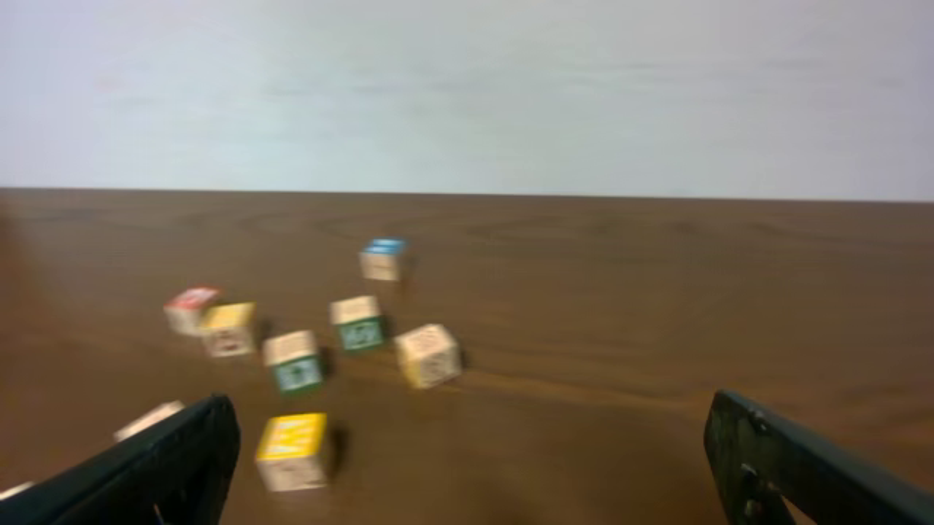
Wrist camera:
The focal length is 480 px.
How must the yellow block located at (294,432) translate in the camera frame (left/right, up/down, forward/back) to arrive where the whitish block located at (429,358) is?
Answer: Right: 0.076 m, up: 0.034 m, forward: 0.049 m.
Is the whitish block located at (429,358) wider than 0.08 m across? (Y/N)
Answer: N.
